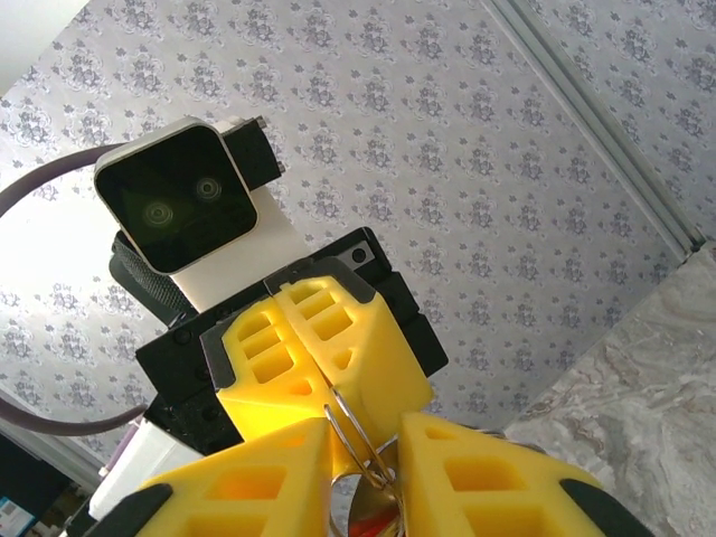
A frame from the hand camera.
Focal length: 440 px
Of the point at (601,216) and the point at (192,437), the one sitting further away is the point at (601,216).
The point at (302,44) appears at a camera distance of sixty-six centimetres.
The depth of the point at (570,111) is seventy-two centimetres.
The point at (461,111) has a depth from the camera of seventy-one centimetres.
The distance from the camera to the point at (620,324) is seventy-three centimetres.
